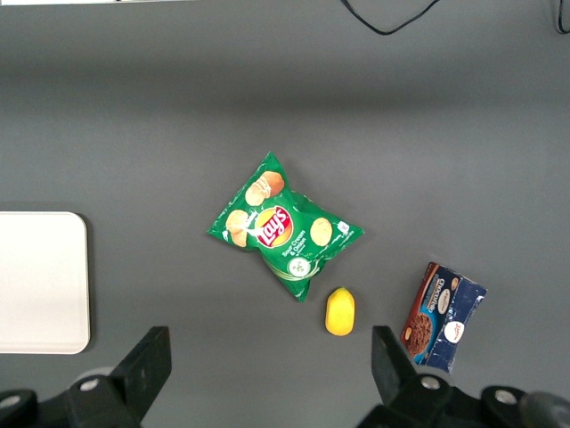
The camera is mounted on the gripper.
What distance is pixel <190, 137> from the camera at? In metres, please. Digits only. 0.584
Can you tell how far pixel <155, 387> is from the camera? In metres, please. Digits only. 0.129
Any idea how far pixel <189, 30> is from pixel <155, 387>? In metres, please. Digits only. 0.578
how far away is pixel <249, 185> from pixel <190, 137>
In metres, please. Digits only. 0.133
